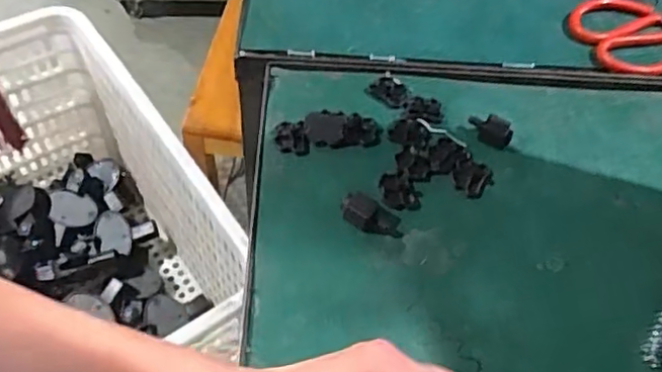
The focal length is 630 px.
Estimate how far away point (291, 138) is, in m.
0.49
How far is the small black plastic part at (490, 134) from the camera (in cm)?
50.4
